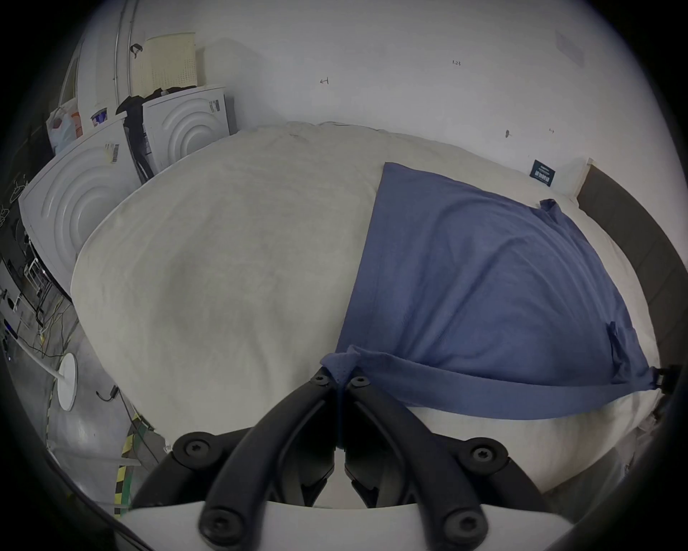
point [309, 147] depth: 19 inches
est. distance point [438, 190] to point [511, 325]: 10 inches
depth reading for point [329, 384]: 3 inches
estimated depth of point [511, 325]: 7 inches
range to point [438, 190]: 12 inches
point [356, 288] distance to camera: 8 inches
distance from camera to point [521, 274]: 8 inches
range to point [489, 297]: 7 inches
